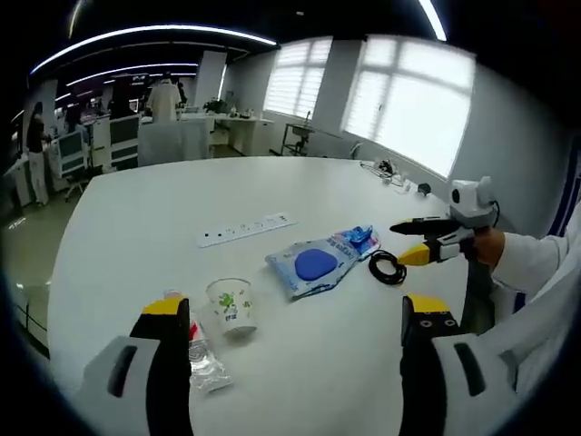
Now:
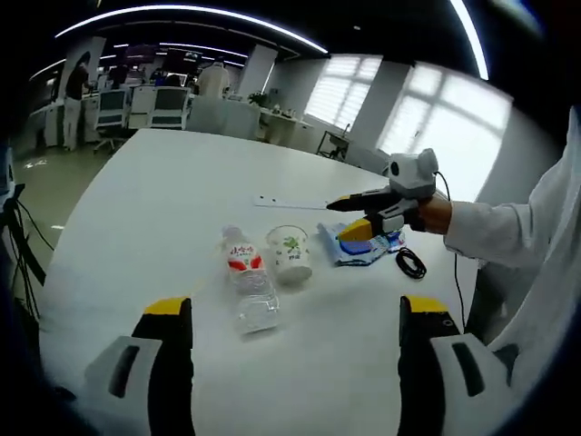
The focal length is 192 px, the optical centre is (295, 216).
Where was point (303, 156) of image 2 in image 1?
[258, 163]
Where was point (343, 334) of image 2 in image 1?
[304, 379]
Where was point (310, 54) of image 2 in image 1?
[259, 50]
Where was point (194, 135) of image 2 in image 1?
[145, 172]
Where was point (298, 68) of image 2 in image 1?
[249, 65]
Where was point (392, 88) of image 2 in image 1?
[347, 66]
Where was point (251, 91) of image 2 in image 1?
[206, 99]
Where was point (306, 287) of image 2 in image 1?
[256, 337]
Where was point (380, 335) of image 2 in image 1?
[350, 369]
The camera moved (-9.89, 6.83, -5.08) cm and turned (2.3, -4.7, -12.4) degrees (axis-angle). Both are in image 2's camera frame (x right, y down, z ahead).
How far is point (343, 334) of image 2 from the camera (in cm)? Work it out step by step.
In image 1: (304, 379)
Lens distortion: too large to triangulate
Depth by eye ~ 25.1 cm
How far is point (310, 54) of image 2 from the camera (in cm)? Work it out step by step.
In image 1: (259, 50)
Lens distortion: too large to triangulate
Depth by eye ~ 392.8 cm
